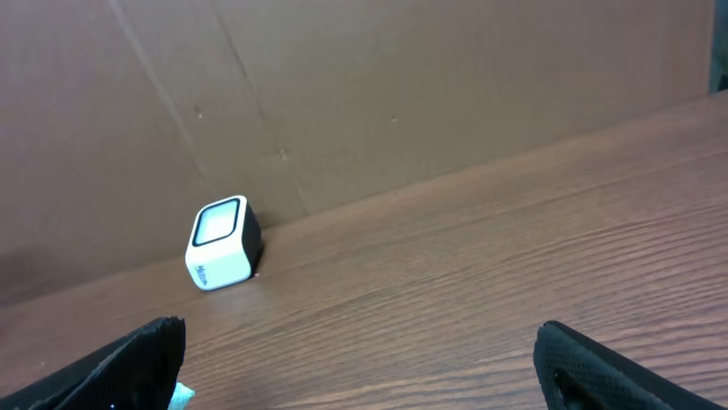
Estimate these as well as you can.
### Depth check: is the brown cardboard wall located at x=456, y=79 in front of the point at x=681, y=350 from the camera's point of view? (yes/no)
No

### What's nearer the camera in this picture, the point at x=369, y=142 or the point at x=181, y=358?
The point at x=181, y=358

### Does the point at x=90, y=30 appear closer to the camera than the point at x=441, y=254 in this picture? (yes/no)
No

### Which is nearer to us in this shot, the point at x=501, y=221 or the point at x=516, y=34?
The point at x=501, y=221

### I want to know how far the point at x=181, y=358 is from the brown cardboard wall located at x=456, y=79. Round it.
Around 0.55 m

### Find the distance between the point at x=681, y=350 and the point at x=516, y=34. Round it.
Around 0.44 m

